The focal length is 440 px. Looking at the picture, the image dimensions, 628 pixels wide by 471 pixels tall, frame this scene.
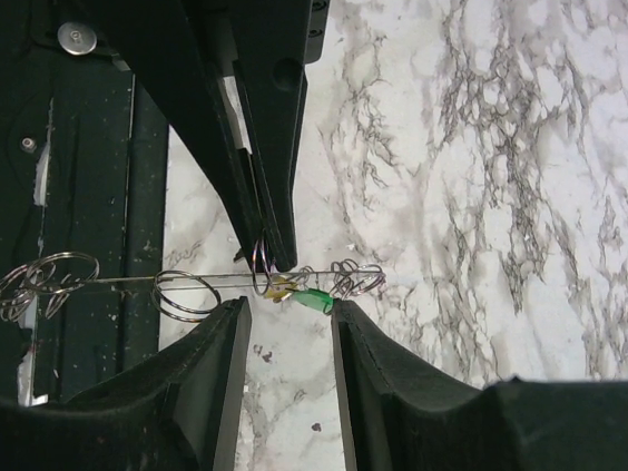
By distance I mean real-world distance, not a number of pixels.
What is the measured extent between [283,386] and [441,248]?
0.218 m

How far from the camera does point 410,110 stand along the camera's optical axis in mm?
481

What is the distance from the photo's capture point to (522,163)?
20.60 inches

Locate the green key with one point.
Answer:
(313, 302)

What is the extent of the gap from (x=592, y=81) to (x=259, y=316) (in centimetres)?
54.1

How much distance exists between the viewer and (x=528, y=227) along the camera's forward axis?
1.674 feet

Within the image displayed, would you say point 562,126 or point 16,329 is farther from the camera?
point 562,126

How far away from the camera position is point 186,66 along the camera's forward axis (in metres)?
0.109

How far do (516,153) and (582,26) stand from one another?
0.235 metres

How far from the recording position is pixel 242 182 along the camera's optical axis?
14.1cm

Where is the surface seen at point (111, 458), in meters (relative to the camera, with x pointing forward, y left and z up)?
(0.050, 0.024, -0.027)

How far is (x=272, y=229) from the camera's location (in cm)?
15.3

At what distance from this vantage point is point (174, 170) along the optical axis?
387 millimetres

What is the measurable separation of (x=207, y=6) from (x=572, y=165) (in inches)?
22.17

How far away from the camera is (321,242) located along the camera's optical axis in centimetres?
42.1

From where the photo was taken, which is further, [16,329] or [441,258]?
[441,258]

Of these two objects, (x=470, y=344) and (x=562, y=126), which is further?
(x=562, y=126)

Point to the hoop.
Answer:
(186, 296)

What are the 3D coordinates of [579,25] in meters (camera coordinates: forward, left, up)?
(0.597, -0.357, 0.283)
